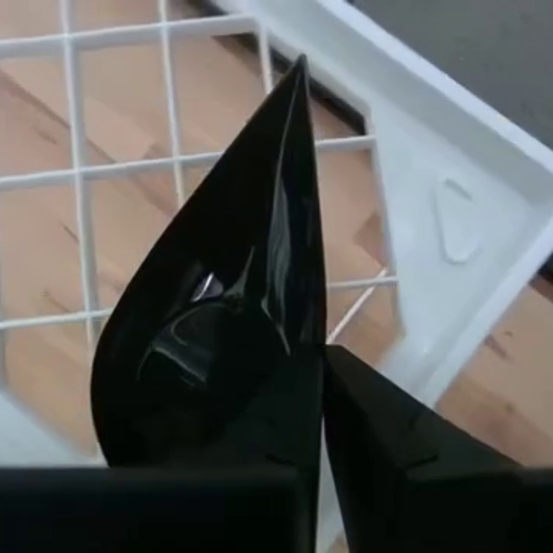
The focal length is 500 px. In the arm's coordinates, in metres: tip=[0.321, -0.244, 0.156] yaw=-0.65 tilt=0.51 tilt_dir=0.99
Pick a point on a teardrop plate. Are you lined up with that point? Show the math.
Teardrop plate: at (228, 321)
Where the gripper would land: (304, 357)
Error right in the picture ≈ -0.020 m
Error up in the picture ≈ 0.008 m
Picture right, in the arm's axes = (cos(yaw), sin(yaw)) = (cos(-0.65), sin(-0.65)) = (0.796, -0.605)
Picture up, in the arm's axes = (-sin(yaw), cos(yaw)) = (0.605, 0.796)
Move = error right × picture right + error up × picture up = -0.020 × (0.796, -0.605) + 0.008 × (0.605, 0.796) = (-0.011, 0.018) m
New position = tip + move = (0.321, -0.244) + (-0.011, 0.018) = (0.310, -0.226) m
Distance to move = √((-0.011)² + 0.018²) = 0.021 m
Lined up (within 0.02 m)? 0.021 ≥ 0.02, so no
